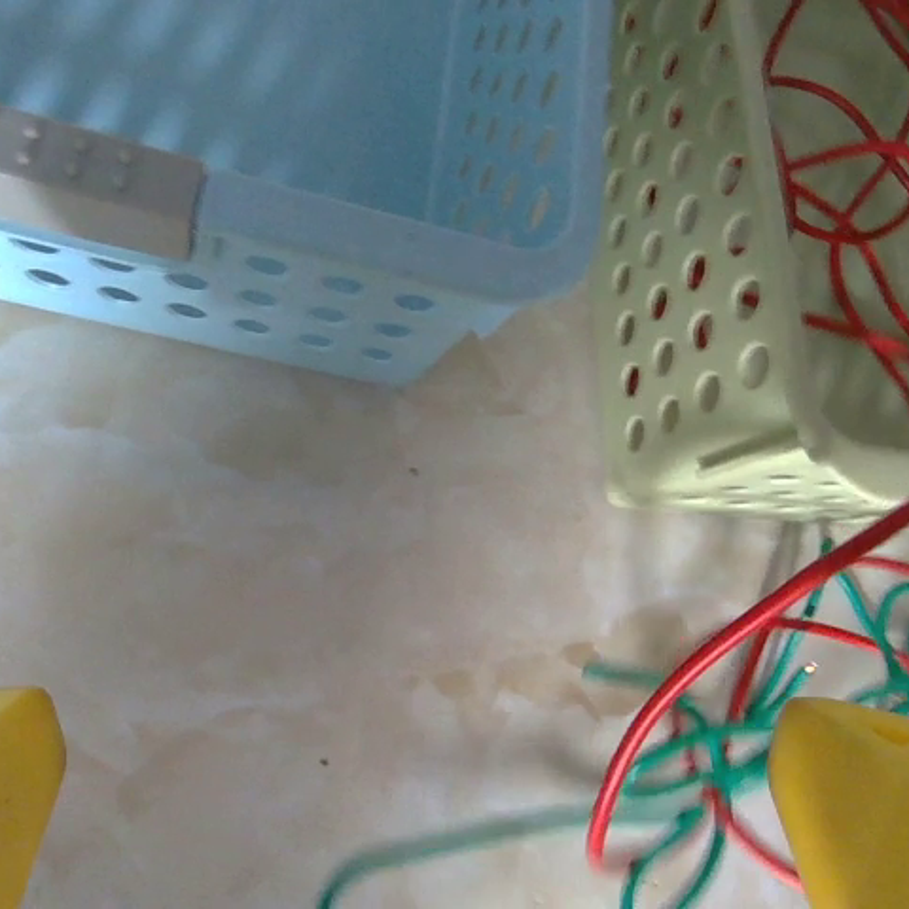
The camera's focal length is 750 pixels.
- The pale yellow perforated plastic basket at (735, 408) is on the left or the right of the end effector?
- Aligning the TCP with the pale yellow perforated plastic basket at (735, 408) requires a shift to the right.
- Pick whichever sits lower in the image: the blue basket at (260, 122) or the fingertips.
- The fingertips are lower in the image.
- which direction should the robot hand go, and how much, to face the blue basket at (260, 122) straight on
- Relative to where the gripper currently aims, the blue basket at (260, 122) lies 4.4cm to the left and 6.6cm up.
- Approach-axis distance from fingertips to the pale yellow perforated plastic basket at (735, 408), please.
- Moving straight along its axis, the tool tip reaches the level of the pale yellow perforated plastic basket at (735, 408) after 7.9cm.
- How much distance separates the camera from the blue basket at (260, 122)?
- Judging by eye, the blue basket at (260, 122) is 20.7cm from the camera.
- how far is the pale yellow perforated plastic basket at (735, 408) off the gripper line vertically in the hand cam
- The vertical component of the pale yellow perforated plastic basket at (735, 408)'s offset from the gripper axis, in the wrist image, is 1.2cm up.
